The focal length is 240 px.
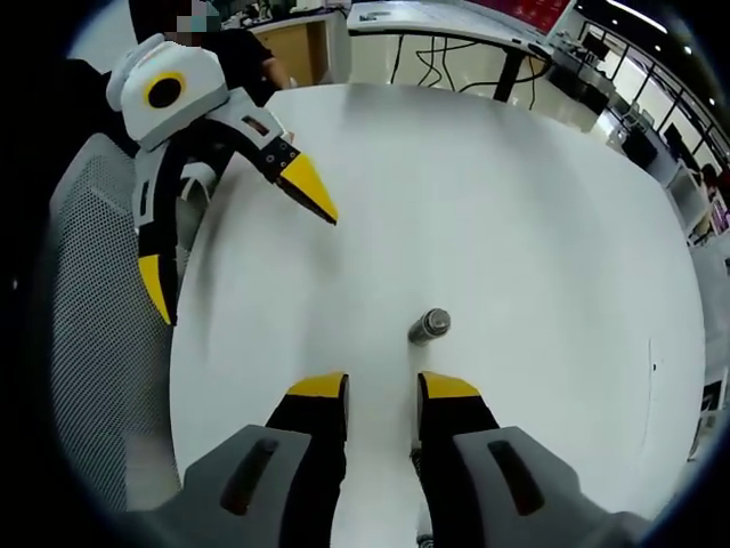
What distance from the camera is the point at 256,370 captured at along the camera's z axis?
0.500 ft

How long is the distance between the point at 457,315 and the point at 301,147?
243 millimetres

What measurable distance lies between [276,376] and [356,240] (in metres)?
0.123

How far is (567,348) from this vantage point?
0.513ft

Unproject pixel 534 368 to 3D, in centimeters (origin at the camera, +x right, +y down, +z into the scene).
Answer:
(12.9, 8.0, 15.2)

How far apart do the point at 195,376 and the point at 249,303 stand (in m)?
0.084

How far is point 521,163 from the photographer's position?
24.9cm

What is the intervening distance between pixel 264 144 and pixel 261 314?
0.405ft

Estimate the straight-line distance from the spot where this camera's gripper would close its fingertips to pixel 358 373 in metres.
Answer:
0.034

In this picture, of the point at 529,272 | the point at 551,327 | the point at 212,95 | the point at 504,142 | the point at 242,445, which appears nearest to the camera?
the point at 242,445

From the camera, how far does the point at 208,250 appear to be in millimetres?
194

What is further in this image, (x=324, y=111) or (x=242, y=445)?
(x=324, y=111)

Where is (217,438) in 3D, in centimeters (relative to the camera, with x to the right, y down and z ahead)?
(-12.5, 13.5, 12.5)

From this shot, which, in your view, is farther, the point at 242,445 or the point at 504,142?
the point at 504,142

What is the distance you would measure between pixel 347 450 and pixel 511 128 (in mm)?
443

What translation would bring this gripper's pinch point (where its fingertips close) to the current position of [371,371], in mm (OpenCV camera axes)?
(-6, 8, 29)

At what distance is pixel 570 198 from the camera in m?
0.231

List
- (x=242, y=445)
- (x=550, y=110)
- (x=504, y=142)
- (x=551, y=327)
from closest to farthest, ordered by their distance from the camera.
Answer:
(x=242, y=445) < (x=551, y=327) < (x=504, y=142) < (x=550, y=110)

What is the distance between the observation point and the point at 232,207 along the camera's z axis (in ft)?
0.703

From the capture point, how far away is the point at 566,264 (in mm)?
191

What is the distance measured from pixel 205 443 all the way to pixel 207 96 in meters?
0.260

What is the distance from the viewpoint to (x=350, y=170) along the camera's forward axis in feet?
0.755

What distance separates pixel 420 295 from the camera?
178 mm

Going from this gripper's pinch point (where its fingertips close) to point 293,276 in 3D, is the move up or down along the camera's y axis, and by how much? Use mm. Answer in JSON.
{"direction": "up", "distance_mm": 56}

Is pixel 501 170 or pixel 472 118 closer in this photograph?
pixel 501 170

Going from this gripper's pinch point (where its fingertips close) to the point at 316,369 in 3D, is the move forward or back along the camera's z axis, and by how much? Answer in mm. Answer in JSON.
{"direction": "forward", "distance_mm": 30}

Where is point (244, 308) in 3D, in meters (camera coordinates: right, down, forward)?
(-0.103, 0.032, 0.172)
